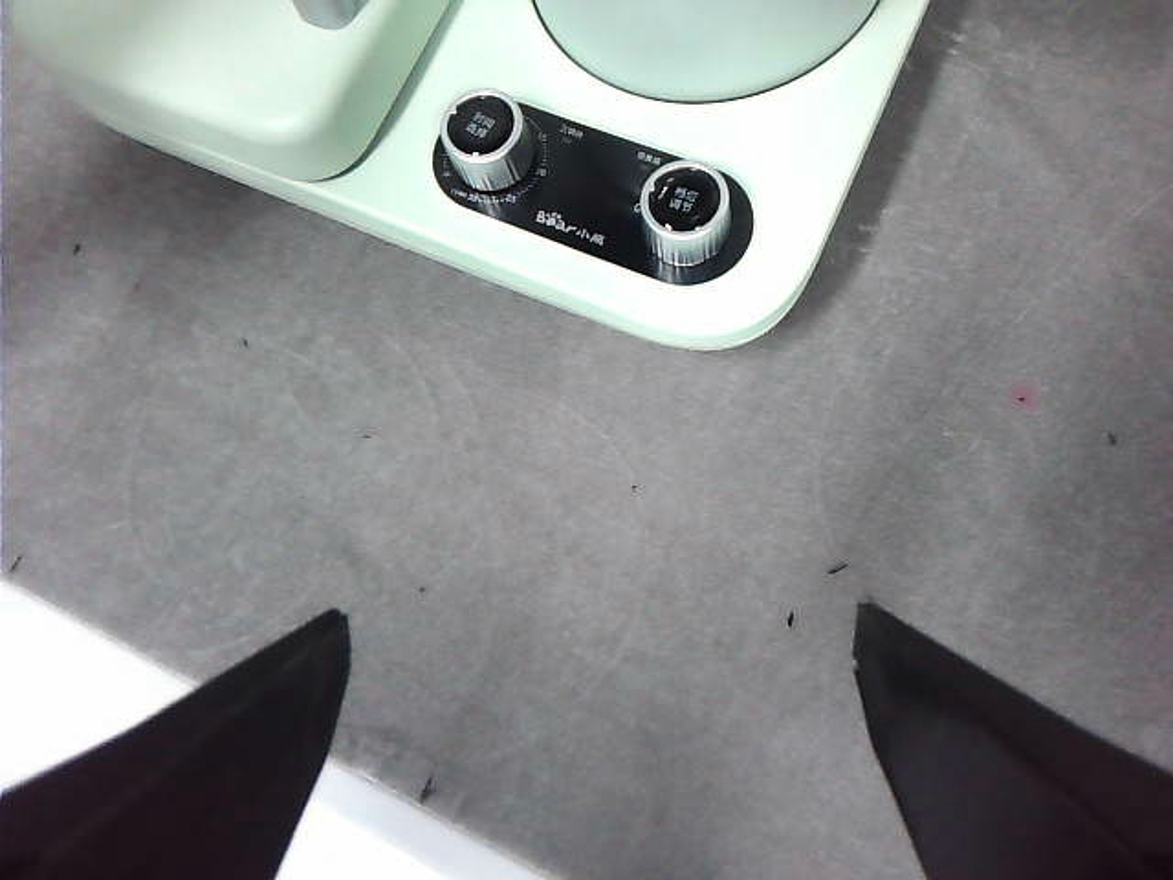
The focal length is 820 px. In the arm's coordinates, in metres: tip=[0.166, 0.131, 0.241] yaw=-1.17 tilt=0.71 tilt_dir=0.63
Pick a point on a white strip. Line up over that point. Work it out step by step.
White strip: pixel (70, 693)
Going straight down, the gripper lands at: (703, 682)
Gap right in the picture ~ -0.275 m
Gap up in the picture ~ -0.006 m
Picture right, in the arm's axes = (cos(yaw), sin(yaw)) = (cos(-1.17), sin(-1.17)) = (0.390, -0.921)
Picture up, in the arm's axes = (-sin(yaw), cos(yaw)) = (0.921, 0.390)
Move = gap right * picture right + gap up * picture up = -0.275 * (0.390, -0.921) + (-0.006) * (0.921, 0.390) = (-0.113, 0.251) m
Target = tip + move = (0.166, 0.131) + (-0.113, 0.251) = (0.053, 0.382) m
Distance to move = sqrt((-0.113)**2 + 0.251**2) = 0.275 m
Lined up before the move (within 0.02 m)? 0.275 >= 0.02, so no
